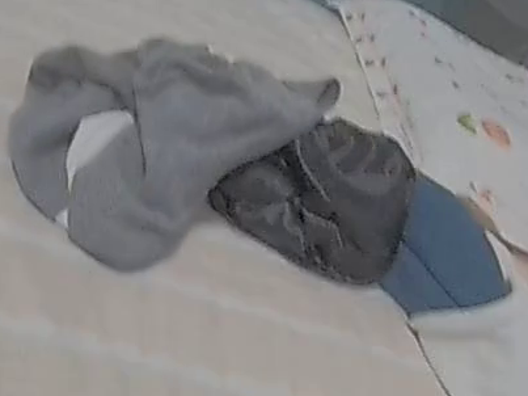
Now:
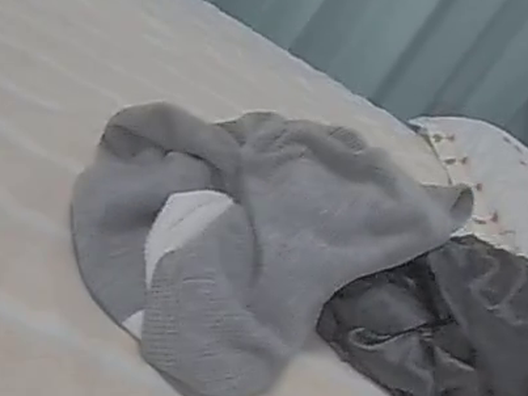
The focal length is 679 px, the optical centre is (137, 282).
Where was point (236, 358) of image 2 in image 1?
[136, 236]
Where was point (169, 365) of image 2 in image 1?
[90, 245]
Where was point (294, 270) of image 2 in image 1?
[170, 169]
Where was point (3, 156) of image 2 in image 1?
out of view
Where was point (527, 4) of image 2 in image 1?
out of view
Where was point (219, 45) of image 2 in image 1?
out of view
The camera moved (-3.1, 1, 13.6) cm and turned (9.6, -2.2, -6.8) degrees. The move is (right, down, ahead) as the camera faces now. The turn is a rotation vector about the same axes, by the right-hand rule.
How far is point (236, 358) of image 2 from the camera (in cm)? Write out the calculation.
Match in image 1: (136, 236)
Lens distortion: small
With the camera's turn undone = (136, 236) rotated by (-9.6, 2.2, 6.8) degrees = (161, 352)
Disparity in x = 161 - 236 = -75 px
Pixels from centre = 161 - 137 = 24 px
Depth = (focal length * move right - pixels from centre * move ahead) / disparity = (679 * (-3.1) - 24 * 13.6) / (-75) = (-2104.9 - 326.4) / (-75) = -2431.3 / (-75) = 32.4 cm
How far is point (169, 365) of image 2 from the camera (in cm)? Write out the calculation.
Match in image 1: (90, 245)
Lens distortion: small
With the camera's turn undone = (90, 245) rotated by (-9.6, 2.2, 6.8) degrees = (114, 355)
Disparity in x = 114 - 169 = -55 px
Pixels from centre = 114 - 137 = -23 px
Depth = (focal length * move right - pixels from centre * move ahead) / disparity = (679 * (-3.1) - (-23) * 13.6) / (-55) = (-2104.9 - (-312.8)) / (-55) = -1792.1 / (-55) = 32.6 cm
